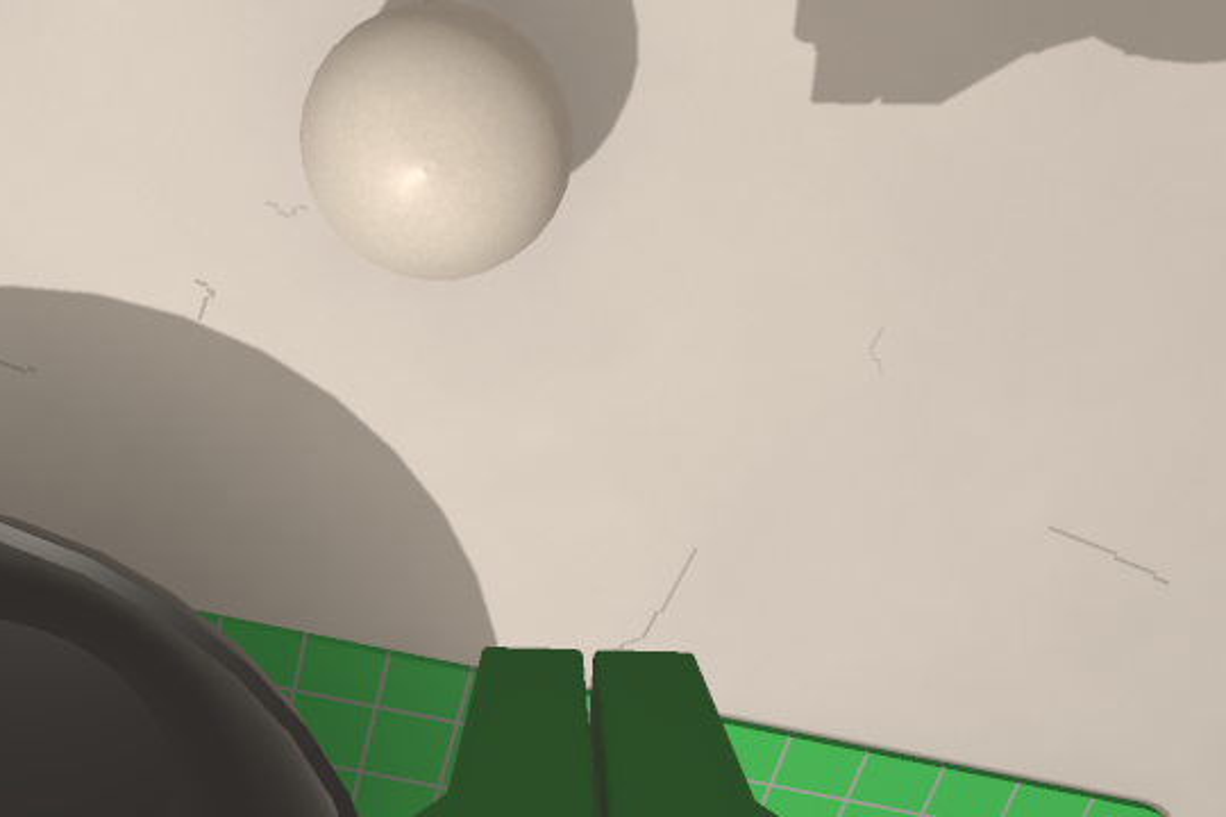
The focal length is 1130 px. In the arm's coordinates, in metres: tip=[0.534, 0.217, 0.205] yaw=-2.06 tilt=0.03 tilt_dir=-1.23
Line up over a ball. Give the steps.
Ball: at (437, 139)
Going straight down, the gripper lands at: (542, 325)
Offset right in the picture ≈ -0.016 m
Offset up in the picture ≈ 0.038 m
Picture right, in the arm's axes = (cos(yaw), sin(yaw)) = (cos(-2.06), sin(-2.06)) = (-0.470, -0.883)
Picture up, in the arm's axes = (-sin(yaw), cos(yaw)) = (0.883, -0.470)
Move = offset right × picture right + offset up × picture up = -0.016 × (-0.470, -0.883) + 0.038 × (0.883, -0.470) = (0.041, -0.004) m
Goal = tip + move = (0.534, 0.217) + (0.041, -0.004) = (0.575, 0.213) m
Length of the move = √(0.041² + (-0.004)²) = 0.041 m
Lined up before moving (within 0.02 m)? 0.041 ≥ 0.02, so no
